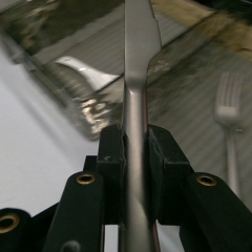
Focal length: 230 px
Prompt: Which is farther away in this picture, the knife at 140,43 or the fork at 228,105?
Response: The fork.

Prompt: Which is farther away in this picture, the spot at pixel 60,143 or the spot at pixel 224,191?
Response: The spot at pixel 60,143.

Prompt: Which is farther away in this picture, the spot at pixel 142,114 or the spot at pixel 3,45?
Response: The spot at pixel 3,45.

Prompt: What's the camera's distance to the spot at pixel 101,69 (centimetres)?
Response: 31.5 cm.

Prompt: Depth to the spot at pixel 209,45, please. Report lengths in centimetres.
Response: 28.1 cm.

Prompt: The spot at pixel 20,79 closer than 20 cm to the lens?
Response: Nope.

